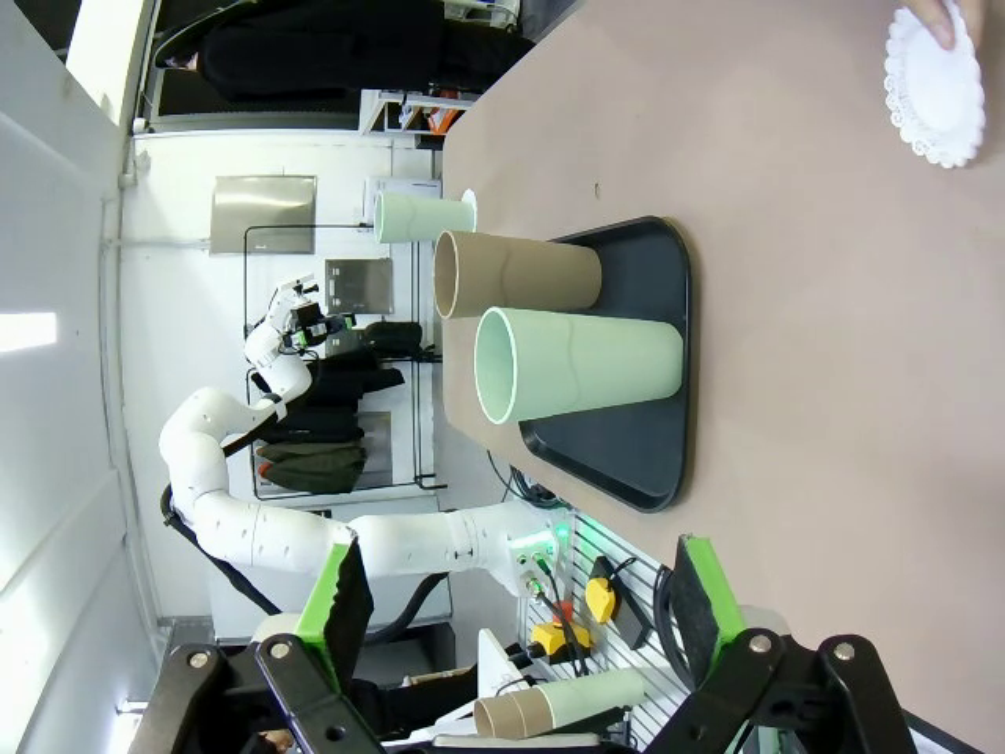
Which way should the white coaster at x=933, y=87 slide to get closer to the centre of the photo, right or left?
left
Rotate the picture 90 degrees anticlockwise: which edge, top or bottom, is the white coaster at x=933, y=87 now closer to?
top
